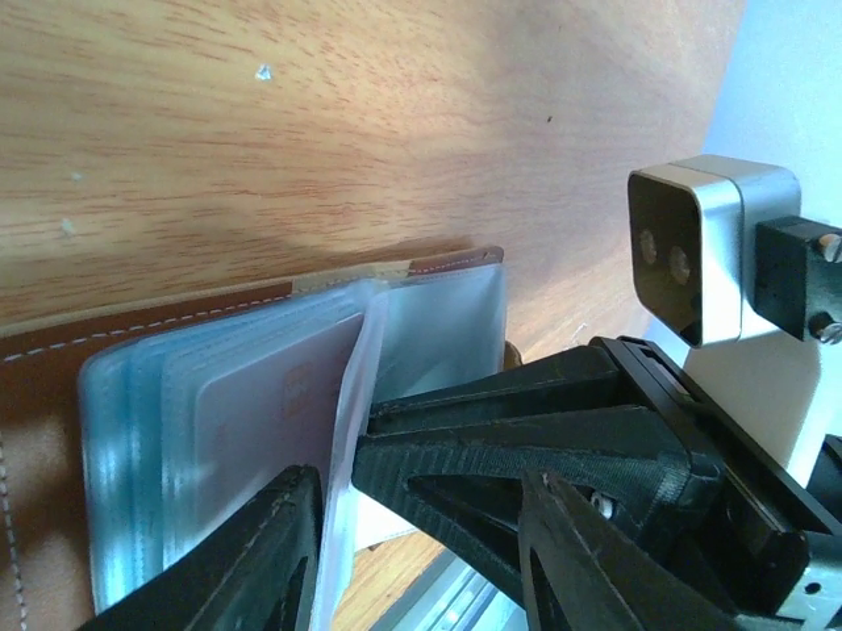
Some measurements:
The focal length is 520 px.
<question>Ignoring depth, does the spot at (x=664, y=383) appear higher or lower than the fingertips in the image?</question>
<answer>Higher</answer>
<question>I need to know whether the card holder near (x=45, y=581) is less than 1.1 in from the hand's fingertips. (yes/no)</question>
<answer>No</answer>
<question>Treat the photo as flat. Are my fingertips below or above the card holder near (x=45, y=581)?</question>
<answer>Above</answer>
